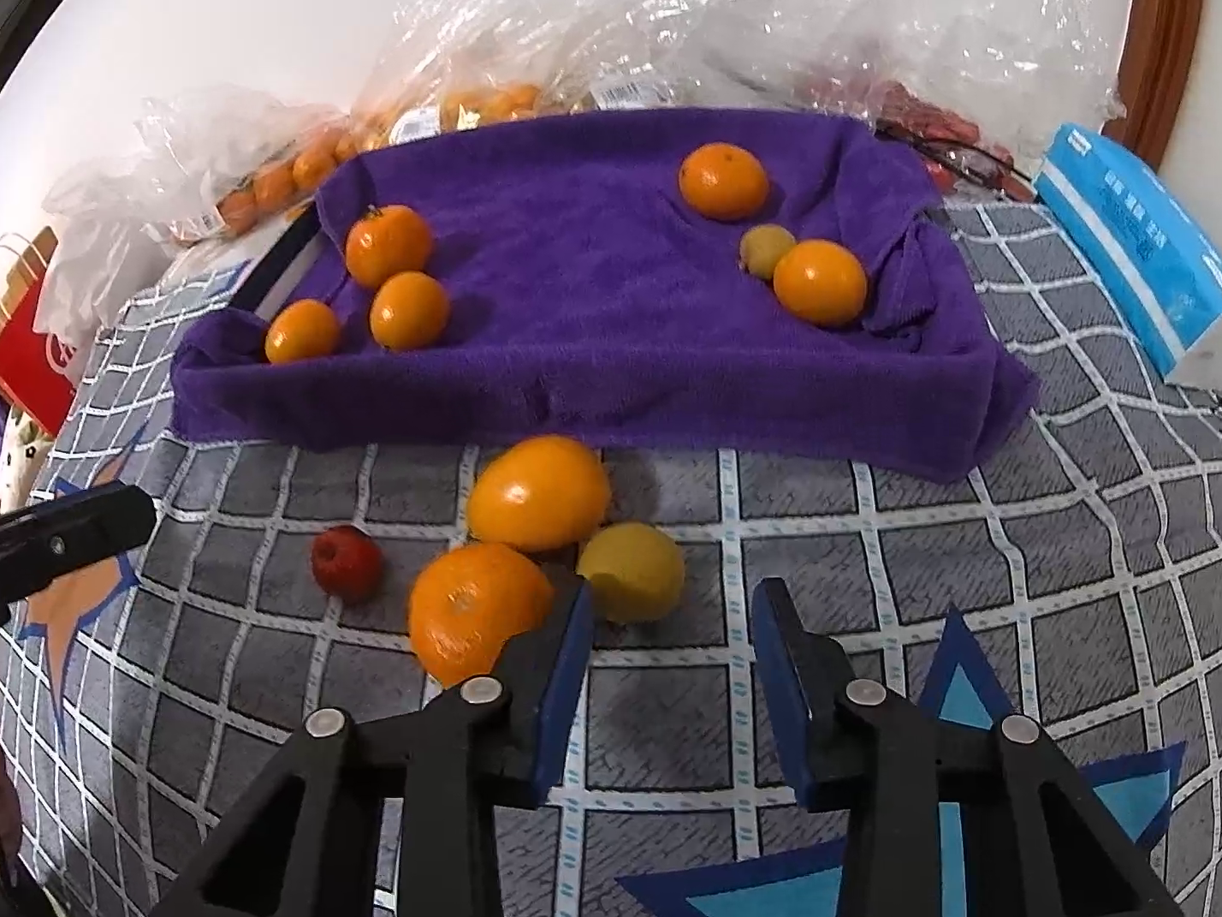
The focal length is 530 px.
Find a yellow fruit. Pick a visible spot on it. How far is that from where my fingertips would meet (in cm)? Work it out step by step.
Where the fingertips would meet: at (676, 603), depth: about 12.9 cm
Yellow fruit: at (633, 569), depth: about 12.9 cm
Ahead = object depth - fingertip depth = 12.9 - 12.9 = 0.0 cm
Right of the fingertips: about -1.1 cm
Down from the fingertips: about -0.9 cm
Distance = sqrt(ahead^2 + right^2 + down^2) = sqrt(0.0^2 + (-1.1)^2 + (-0.9)^2) = 1.4 cm
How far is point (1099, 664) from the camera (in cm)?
11.1
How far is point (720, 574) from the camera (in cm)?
14.5
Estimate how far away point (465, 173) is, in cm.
27.1
